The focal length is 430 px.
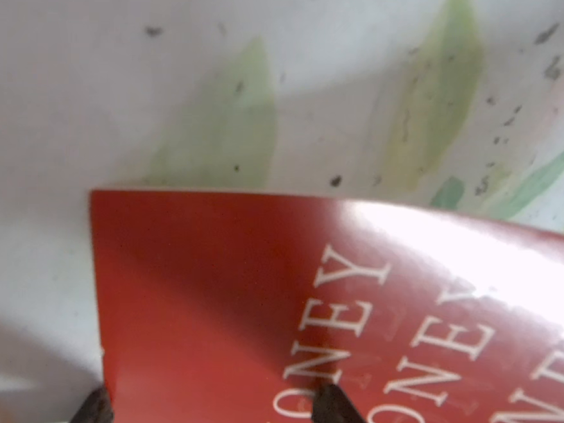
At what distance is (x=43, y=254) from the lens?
60 mm

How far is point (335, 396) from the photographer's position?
0.311 ft

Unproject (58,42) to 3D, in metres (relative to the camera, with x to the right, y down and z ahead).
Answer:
(-0.025, -0.018, 0.044)

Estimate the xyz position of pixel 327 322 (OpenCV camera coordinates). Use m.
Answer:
(0.008, 0.020, 0.091)

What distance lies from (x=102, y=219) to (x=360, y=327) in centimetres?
5.5

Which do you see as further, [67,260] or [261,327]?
[261,327]

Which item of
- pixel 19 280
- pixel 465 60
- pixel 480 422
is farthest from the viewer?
pixel 480 422

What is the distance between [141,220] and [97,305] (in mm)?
19

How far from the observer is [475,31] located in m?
0.08

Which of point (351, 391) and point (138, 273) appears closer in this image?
point (138, 273)

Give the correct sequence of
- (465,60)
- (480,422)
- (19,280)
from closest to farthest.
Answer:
(19,280) → (465,60) → (480,422)

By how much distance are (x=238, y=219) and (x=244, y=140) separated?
0.043 ft

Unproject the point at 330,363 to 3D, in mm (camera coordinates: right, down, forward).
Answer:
(9, 30, 99)

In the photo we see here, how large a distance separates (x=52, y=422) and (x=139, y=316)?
0.03 meters

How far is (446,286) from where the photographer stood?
0.09 meters

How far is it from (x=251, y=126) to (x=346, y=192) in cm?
3.2

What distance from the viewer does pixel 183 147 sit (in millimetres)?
62

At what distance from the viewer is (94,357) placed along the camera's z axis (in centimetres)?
8.2

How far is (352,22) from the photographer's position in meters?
0.07

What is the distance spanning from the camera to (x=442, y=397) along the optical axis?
0.343 ft

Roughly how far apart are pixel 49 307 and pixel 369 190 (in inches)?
2.58

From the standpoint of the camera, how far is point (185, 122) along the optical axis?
6.0 centimetres

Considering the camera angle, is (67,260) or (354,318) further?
(354,318)
